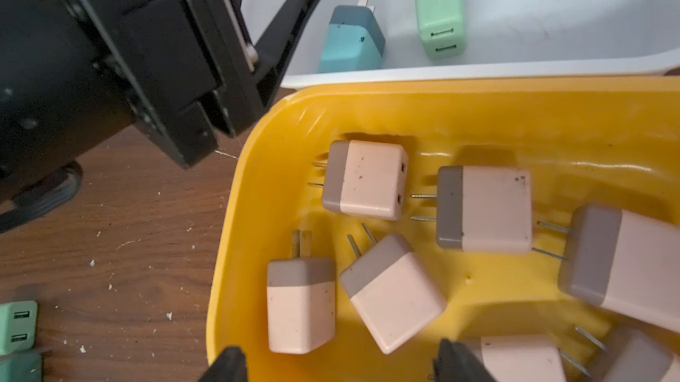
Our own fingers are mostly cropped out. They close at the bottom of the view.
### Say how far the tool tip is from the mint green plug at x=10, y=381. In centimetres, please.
36.0 cm

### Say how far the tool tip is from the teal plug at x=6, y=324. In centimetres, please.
38.1 cm

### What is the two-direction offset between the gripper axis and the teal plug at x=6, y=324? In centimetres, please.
29.4 cm to the left, 17.8 cm down

